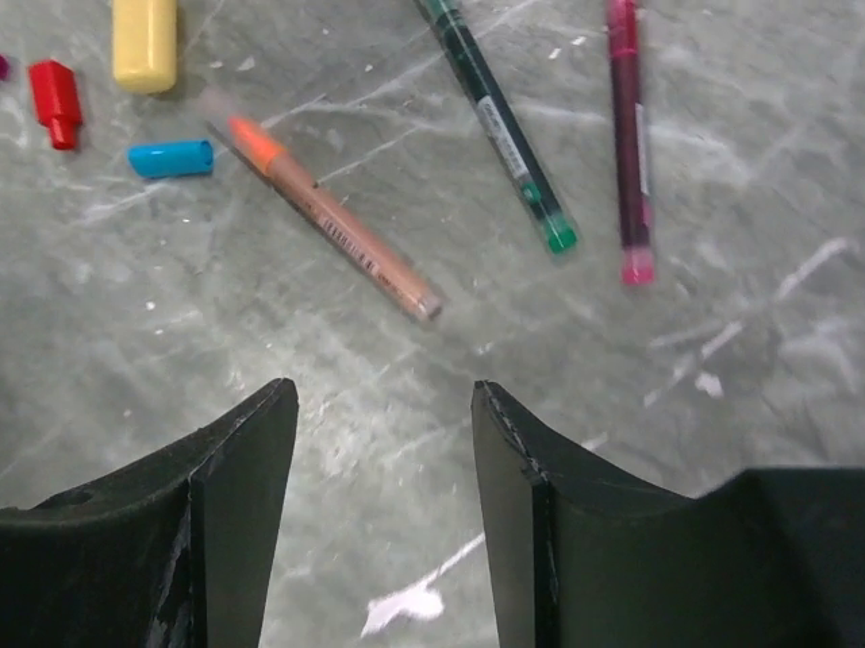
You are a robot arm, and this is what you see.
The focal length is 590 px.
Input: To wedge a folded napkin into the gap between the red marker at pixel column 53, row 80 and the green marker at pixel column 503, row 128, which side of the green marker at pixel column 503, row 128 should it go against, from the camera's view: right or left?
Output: left
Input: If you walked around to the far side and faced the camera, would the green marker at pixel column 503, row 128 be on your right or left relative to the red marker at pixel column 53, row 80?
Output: left
